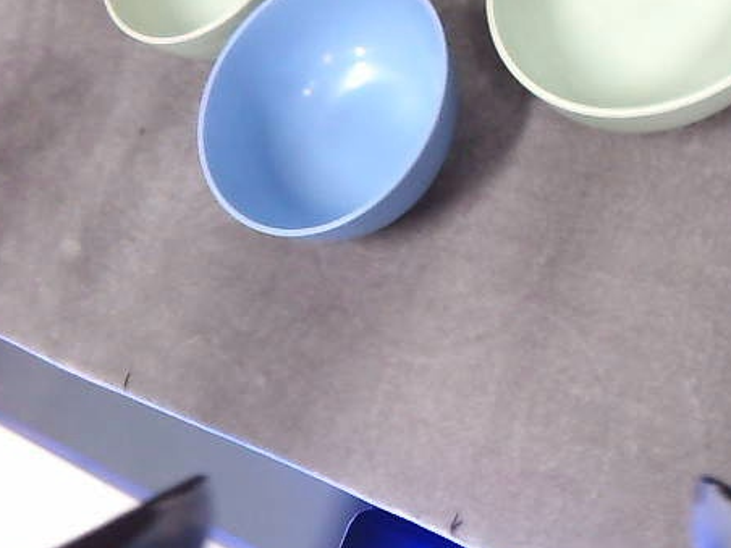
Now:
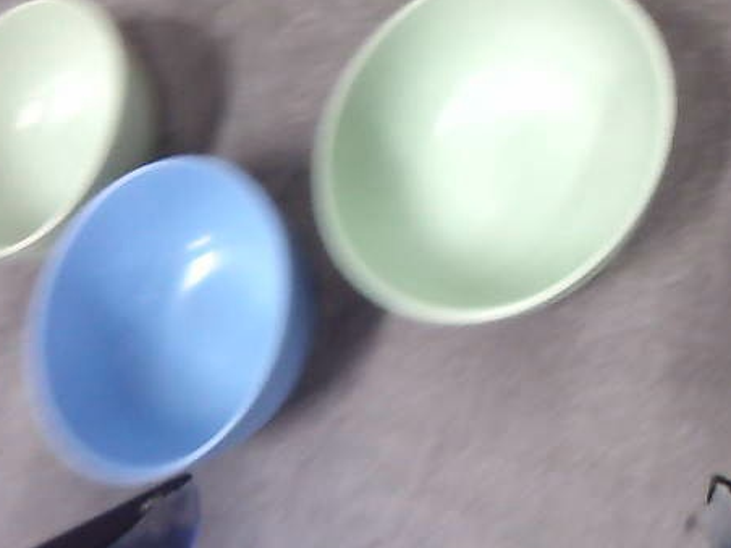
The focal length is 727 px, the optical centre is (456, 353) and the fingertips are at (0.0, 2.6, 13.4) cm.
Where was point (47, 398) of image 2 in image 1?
[210, 167]
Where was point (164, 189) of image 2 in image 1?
out of view
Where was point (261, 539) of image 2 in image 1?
[376, 325]
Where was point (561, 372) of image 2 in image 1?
[681, 201]
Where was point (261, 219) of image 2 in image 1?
[424, 24]
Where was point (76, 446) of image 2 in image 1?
[232, 210]
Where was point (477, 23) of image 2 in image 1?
out of view
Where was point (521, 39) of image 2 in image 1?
out of view
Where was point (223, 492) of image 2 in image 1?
[342, 284]
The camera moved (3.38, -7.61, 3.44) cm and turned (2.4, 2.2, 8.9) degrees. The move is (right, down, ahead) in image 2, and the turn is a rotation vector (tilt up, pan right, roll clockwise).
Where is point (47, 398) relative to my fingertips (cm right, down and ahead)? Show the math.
Match in image 1: (210, 167)
Lens distortion: small
Without the rotation = (210, 167) rotated by (-2.4, -2.2, -8.9) degrees = (157, 239)
Shift in y = 239 - 398 = -159 px
Pixels from centre = 239 - 353 = -114 px
Depth = (focal length * move down - pixels from centre * move ahead) / shift = (727 * (-7.61) - (-114) * 3.44) / (-159) = (-5532.47 - (-392.16)) / (-159) = -5140.31 / (-159) = 32.3 cm
Right of the camera ≈ -18.0 cm
Down from the camera ≈ 2.0 cm
Offset = (right, down, depth) - fingertips = (-18.0, 2.0, 32.3) - (0.0, 2.6, 13.4) = (-18.0, -0.6, 18.9) cm
Between the fingers? no
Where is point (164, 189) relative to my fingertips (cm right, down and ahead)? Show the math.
Match in image 1: out of view, so can't triangulate
Estimated depth ≈ 33.4 cm
Right of the camera = (x - centre x) * depth / focal length = (164 - 456) * 33.4 / 727 = -13.4 cm
Down from the camera = (y - centre y) * depth / focal length = (189 - 353) * 33.4 / 727 = -7.5 cm
Offset = (right, down, depth) - fingertips = (-13.4, -7.5, 33.4) - (0.0, 2.6, 13.4) = (-13.4, -10.1, 20.0) cm
Between the fingers? no
